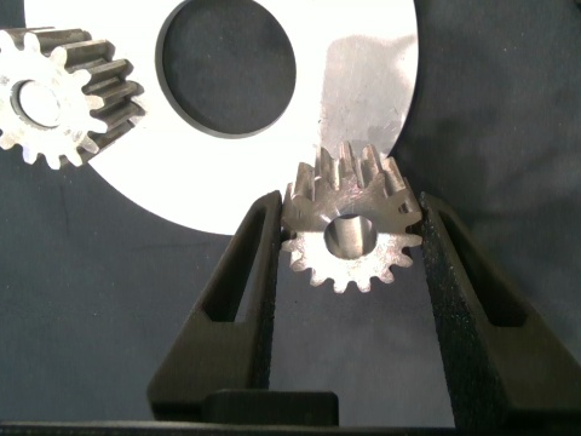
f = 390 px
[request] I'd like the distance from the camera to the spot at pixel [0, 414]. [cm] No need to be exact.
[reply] The spot at pixel [0, 414] sits about 26 cm away.
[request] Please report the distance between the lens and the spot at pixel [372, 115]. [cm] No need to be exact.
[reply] About 15 cm.
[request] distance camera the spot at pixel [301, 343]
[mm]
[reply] Approximately 217 mm.
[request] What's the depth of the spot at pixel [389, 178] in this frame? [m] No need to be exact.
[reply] Roughly 0.11 m.
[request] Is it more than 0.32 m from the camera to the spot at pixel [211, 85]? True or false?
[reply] false
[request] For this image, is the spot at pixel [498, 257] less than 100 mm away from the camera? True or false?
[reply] false
